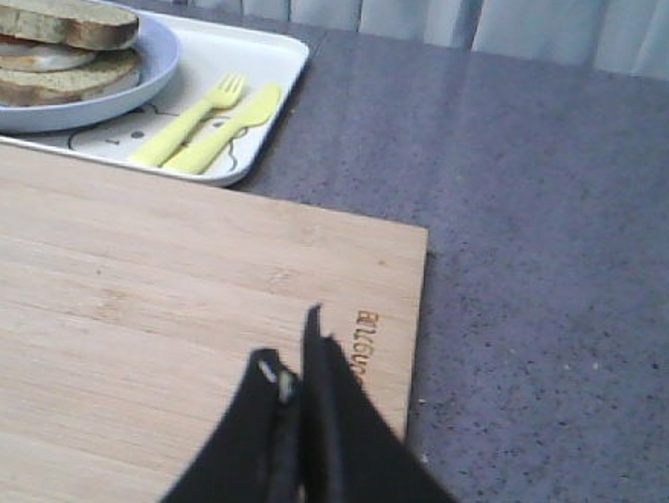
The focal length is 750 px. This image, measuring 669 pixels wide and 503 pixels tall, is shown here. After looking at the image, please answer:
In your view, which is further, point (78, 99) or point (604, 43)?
point (604, 43)

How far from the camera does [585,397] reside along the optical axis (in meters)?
0.368

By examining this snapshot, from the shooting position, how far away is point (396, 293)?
1.257 ft

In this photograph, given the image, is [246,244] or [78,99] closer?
[246,244]

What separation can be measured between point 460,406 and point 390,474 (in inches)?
11.00

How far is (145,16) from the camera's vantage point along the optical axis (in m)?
0.604

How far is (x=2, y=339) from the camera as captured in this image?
1.058 ft

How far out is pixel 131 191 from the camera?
0.427 meters

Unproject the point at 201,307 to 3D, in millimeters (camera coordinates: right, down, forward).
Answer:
(-63, 26, 355)

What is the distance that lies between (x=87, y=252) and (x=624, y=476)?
267 millimetres

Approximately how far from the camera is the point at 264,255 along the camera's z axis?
394 mm

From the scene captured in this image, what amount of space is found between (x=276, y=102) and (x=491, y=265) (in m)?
0.220

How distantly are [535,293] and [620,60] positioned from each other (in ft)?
1.283

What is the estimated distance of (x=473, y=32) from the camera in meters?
0.739

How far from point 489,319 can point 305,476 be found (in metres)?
0.316

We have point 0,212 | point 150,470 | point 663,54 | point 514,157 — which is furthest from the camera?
point 663,54

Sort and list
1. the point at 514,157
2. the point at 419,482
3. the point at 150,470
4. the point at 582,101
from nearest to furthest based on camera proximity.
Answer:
the point at 419,482
the point at 150,470
the point at 514,157
the point at 582,101

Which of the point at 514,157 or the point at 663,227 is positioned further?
the point at 514,157

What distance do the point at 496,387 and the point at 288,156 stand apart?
0.751 feet

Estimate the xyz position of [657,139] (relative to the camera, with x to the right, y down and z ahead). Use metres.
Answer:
(0.256, -0.090, 0.615)

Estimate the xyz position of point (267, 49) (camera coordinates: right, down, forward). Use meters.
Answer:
(-0.060, -0.181, 0.662)

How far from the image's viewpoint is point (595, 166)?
0.564 meters

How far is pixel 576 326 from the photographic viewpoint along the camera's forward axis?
410 millimetres
